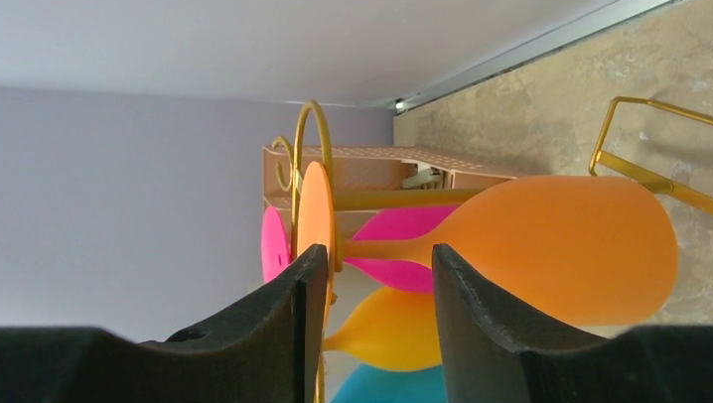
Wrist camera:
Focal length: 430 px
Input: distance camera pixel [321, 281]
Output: 5.0 inches.
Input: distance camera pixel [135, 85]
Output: 27.4 inches.
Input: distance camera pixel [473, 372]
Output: 3.2 inches.
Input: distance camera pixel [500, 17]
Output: 18.2 inches.
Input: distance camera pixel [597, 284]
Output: 7.1 inches.
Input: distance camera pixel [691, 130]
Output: 13.5 inches.
